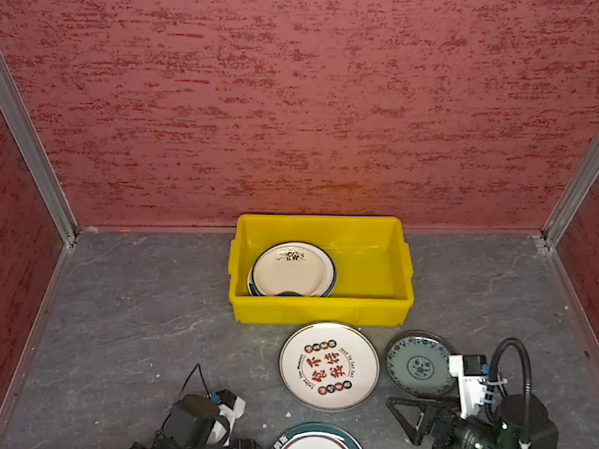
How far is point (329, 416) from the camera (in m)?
0.940
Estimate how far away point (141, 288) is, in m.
1.132
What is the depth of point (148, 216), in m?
1.249
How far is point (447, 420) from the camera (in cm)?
70.9
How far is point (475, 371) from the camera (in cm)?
73.0
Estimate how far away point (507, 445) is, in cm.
64.9
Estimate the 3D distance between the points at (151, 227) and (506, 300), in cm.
87.1
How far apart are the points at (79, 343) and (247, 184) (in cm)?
50.4
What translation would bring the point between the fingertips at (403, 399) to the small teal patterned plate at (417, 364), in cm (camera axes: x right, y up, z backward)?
7.3, 2.2, -20.2
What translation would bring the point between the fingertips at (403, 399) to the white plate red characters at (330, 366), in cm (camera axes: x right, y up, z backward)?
-10.0, 1.9, -19.6
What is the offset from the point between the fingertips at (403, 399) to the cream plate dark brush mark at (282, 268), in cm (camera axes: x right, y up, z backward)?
-19.8, 21.5, -30.3
